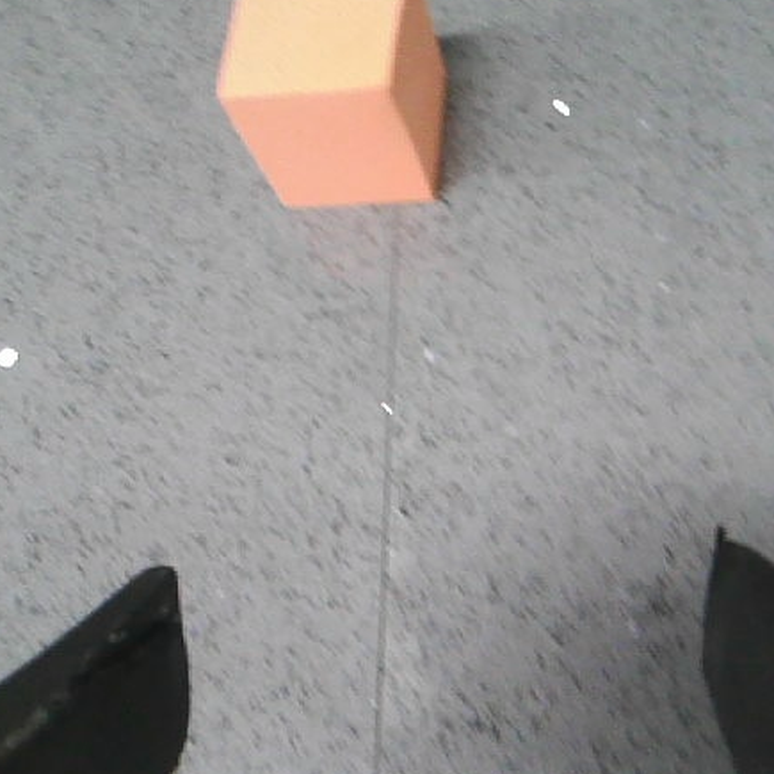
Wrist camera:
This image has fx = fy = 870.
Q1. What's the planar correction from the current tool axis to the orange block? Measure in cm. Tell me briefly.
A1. Translate 3.5 centimetres to the left and 6.5 centimetres up.

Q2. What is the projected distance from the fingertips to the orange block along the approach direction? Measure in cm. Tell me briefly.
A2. 20.1 centimetres in the pointing direction.

